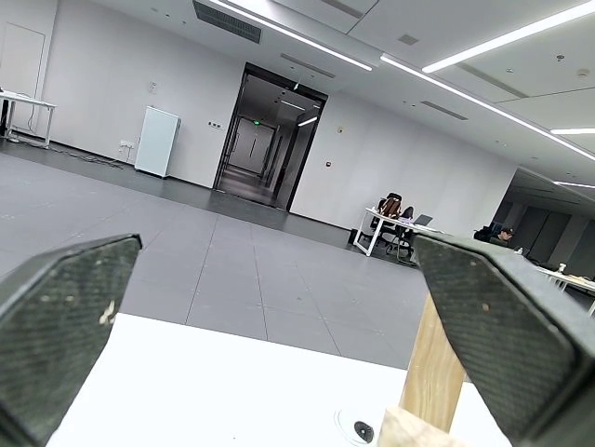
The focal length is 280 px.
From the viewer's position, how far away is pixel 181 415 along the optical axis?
0.983ft

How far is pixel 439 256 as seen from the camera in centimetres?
8.0

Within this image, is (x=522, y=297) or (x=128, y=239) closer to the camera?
(x=522, y=297)

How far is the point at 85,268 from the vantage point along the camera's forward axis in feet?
0.222

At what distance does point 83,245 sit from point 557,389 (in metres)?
0.103

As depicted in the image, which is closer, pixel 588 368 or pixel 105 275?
pixel 588 368

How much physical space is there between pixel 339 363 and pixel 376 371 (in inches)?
2.85

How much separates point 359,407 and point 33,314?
0.450 metres

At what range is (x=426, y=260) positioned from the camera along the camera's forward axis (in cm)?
8.7

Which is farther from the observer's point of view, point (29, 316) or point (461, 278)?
point (461, 278)

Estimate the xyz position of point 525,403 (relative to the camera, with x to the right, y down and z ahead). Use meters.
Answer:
(0.044, 0.033, 0.053)

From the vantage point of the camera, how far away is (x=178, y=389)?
1.068ft

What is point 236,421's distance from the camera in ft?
1.029

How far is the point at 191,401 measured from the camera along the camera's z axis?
1.043 feet

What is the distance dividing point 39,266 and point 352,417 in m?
0.430

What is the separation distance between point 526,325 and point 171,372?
0.381m

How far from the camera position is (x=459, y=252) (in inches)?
2.82

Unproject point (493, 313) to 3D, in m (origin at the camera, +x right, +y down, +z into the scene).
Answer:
(0.044, 0.018, 0.062)

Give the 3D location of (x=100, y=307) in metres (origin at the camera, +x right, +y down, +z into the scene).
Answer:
(-0.051, 0.020, 0.075)

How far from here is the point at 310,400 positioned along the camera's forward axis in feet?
1.263

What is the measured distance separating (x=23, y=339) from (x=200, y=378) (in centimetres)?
34.9
